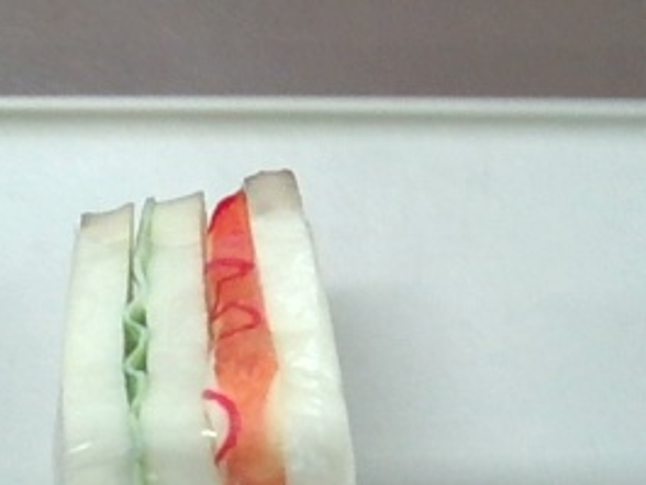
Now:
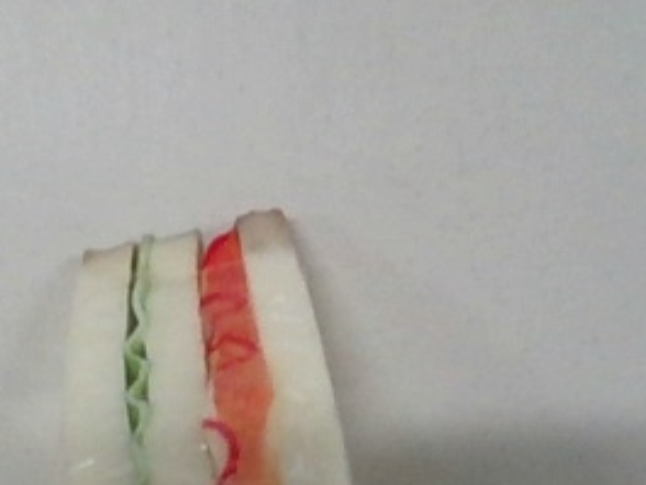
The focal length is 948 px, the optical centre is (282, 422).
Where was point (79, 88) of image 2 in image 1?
hidden
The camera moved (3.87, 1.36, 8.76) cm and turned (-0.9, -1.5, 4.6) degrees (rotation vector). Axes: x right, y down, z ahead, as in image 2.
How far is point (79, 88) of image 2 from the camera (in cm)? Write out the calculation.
In image 1: hidden, so can't triangulate
Estimated depth ~ 20.8 cm
